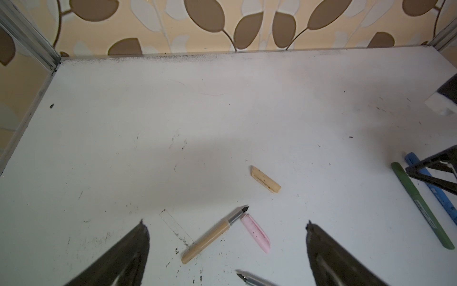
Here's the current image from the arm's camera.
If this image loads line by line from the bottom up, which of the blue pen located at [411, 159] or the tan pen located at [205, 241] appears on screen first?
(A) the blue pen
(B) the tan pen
(B) the tan pen
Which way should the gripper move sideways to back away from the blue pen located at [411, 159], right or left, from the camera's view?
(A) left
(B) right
(A) left
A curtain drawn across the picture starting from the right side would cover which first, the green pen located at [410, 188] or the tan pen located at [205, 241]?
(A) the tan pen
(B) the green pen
(B) the green pen
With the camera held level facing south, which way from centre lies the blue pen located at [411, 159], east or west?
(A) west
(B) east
(A) west
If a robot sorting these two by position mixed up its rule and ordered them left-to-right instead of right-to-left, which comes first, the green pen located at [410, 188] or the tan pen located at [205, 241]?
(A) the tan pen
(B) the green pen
(A) the tan pen
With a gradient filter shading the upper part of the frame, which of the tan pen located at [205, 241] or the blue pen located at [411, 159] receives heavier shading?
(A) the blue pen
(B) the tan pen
(A) the blue pen
